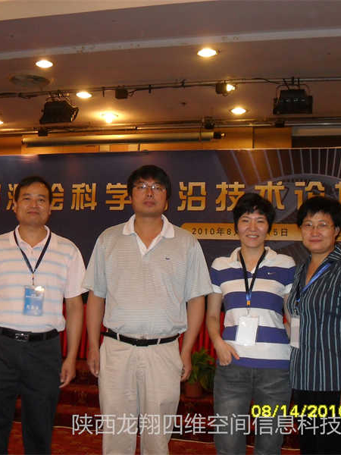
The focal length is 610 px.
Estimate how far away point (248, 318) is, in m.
2.475
